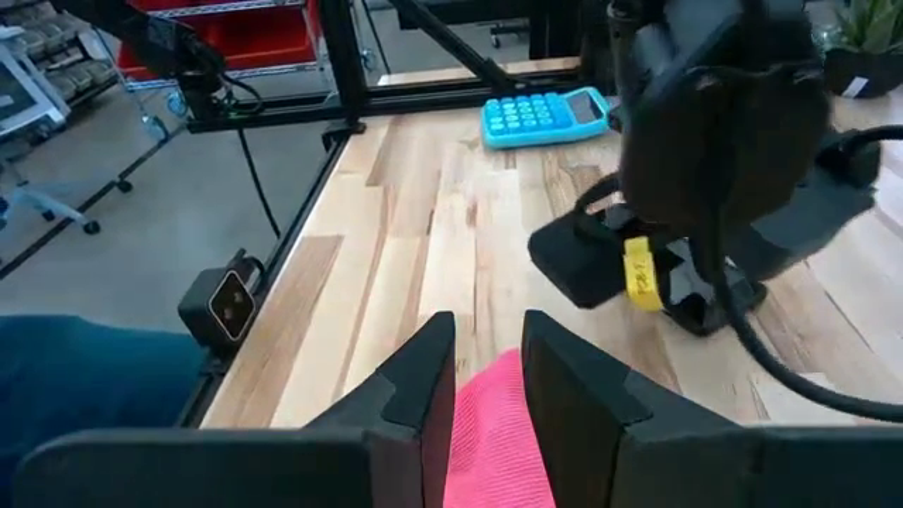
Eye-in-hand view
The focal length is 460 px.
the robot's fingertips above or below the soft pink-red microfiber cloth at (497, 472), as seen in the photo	above
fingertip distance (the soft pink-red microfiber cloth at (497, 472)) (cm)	13.4
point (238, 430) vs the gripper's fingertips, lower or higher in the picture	lower
